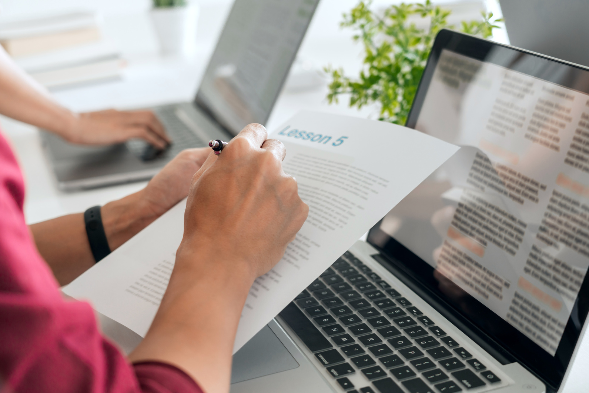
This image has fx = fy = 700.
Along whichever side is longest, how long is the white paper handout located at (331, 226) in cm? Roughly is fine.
Around 29 cm, longest side.
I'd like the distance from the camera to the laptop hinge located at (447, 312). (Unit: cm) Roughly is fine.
53 cm.
